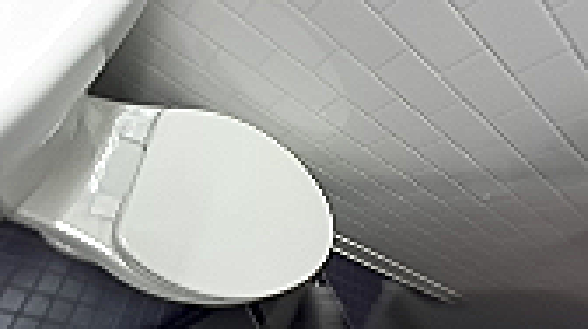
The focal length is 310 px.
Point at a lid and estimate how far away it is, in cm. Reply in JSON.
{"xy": [225, 229], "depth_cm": 59.5}
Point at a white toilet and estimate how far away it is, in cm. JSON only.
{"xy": [159, 190], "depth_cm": 55.0}
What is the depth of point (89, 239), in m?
0.50
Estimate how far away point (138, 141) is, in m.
0.58
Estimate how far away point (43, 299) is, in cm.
75.9
